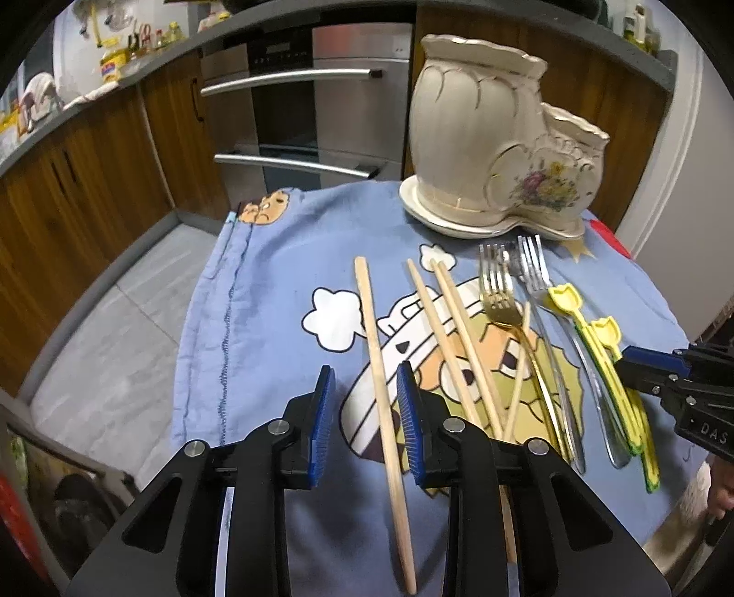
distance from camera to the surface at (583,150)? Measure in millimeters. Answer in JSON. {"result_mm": 137}
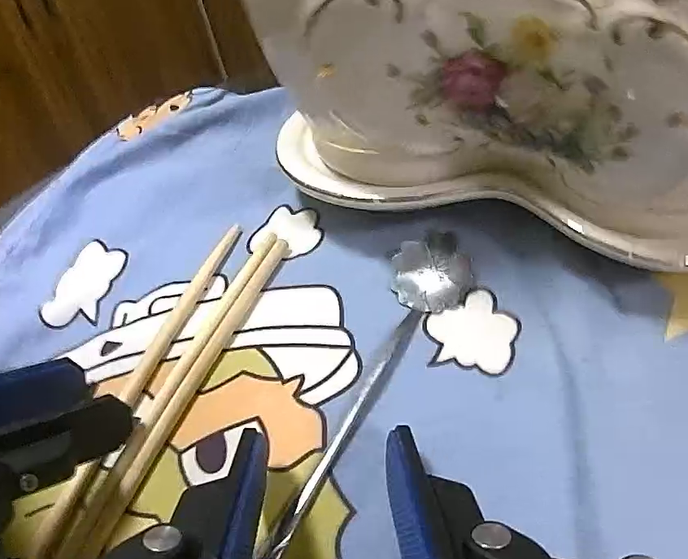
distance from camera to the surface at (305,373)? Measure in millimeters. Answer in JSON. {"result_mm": 146}
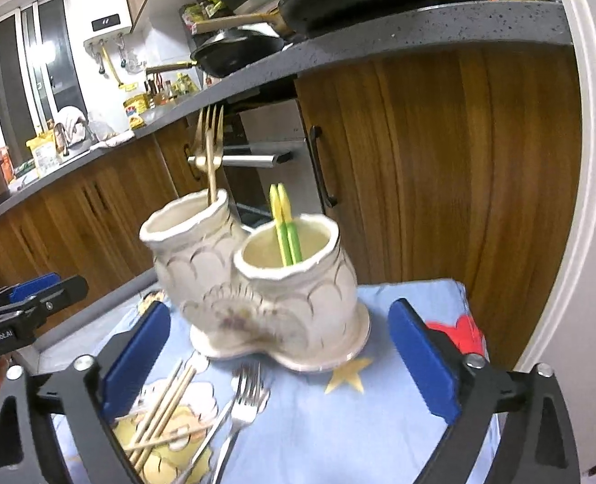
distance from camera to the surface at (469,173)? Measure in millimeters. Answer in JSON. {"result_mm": 288}
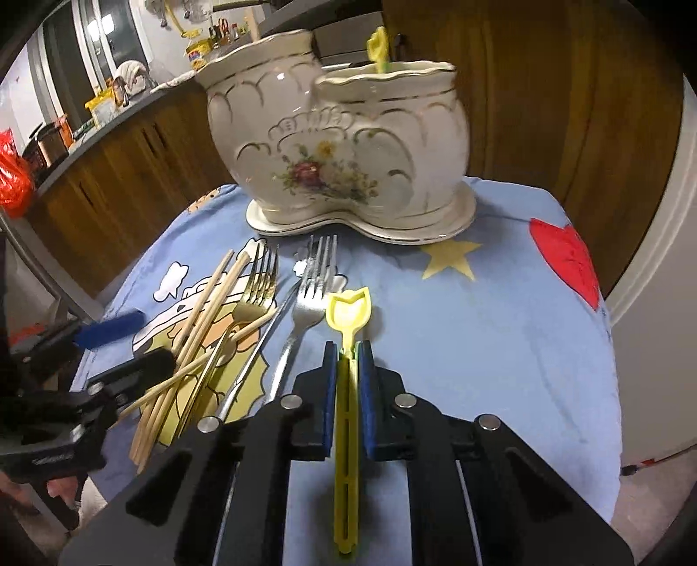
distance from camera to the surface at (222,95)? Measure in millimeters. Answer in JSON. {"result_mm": 115}
